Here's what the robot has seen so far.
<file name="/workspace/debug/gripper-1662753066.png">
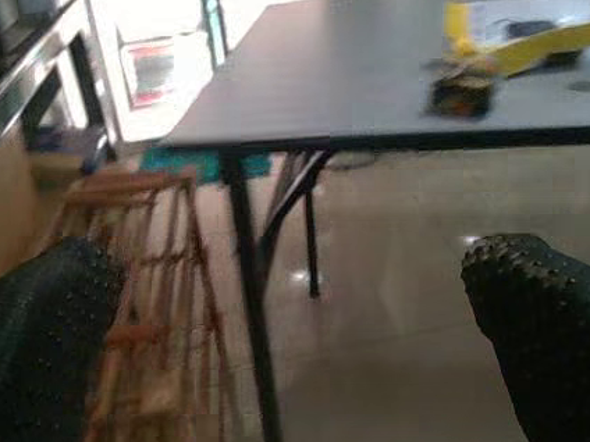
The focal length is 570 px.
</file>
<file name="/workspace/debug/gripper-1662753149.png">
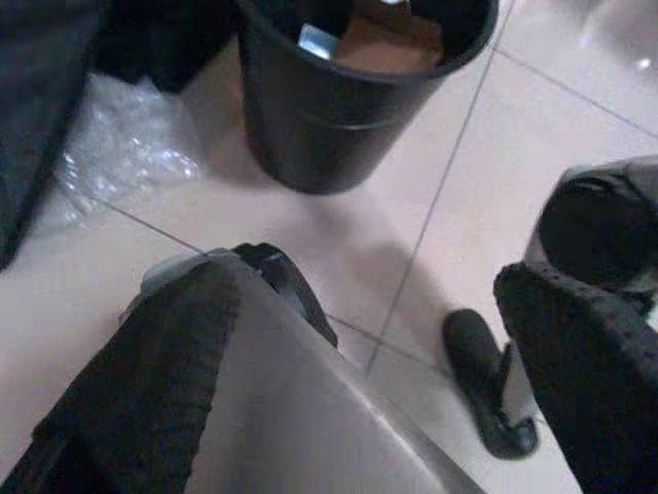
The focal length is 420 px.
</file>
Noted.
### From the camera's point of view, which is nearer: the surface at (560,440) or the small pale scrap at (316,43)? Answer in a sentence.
It's the surface at (560,440).

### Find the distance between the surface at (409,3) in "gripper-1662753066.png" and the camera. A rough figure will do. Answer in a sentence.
It's about 87 cm away.

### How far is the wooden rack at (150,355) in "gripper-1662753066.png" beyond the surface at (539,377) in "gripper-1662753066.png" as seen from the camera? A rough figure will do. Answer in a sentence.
It's 59 cm farther away.

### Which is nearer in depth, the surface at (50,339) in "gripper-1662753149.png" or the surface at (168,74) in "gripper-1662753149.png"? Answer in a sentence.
The surface at (50,339) in "gripper-1662753149.png" is nearer the lens.

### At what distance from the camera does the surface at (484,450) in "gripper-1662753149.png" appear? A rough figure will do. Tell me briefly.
Around 54 cm.

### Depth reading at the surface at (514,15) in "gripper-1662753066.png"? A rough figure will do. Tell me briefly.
Roughly 60 cm from the viewpoint.

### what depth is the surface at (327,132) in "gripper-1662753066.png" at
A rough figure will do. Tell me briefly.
53 cm, roughly.

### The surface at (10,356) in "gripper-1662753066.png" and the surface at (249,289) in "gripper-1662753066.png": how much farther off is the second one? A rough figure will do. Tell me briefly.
Roughly 63 cm farther from the camera.

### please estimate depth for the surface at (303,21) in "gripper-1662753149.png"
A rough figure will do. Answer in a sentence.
It's 51 cm away.

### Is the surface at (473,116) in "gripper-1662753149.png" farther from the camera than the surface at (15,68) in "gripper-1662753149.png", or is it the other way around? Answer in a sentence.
I think the surface at (473,116) in "gripper-1662753149.png".

